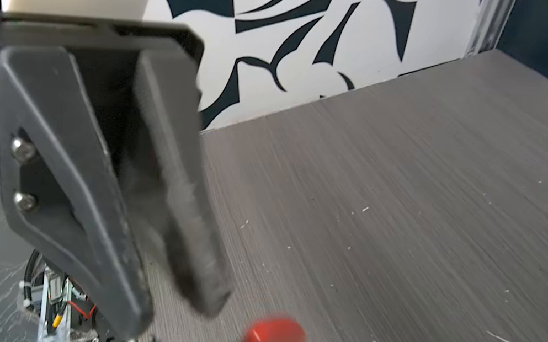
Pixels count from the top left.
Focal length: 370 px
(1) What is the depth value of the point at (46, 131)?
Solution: 0.089 metres
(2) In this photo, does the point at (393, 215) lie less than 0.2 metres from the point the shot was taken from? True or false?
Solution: false
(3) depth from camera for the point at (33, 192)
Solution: 0.109 metres
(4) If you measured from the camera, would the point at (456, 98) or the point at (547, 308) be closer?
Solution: the point at (547, 308)
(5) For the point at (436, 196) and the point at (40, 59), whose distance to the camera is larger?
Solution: the point at (436, 196)
